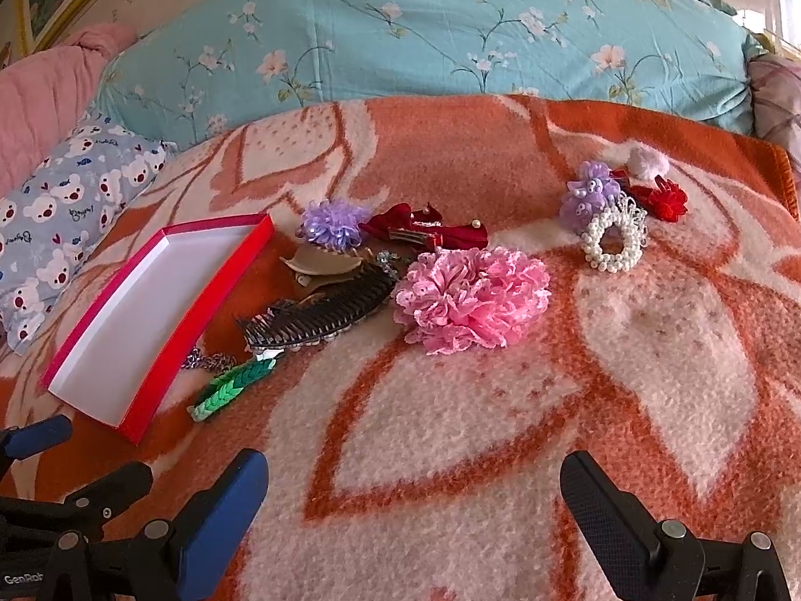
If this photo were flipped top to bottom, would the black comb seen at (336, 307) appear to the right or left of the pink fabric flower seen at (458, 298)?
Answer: left
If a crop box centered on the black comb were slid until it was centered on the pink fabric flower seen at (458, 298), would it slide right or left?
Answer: right
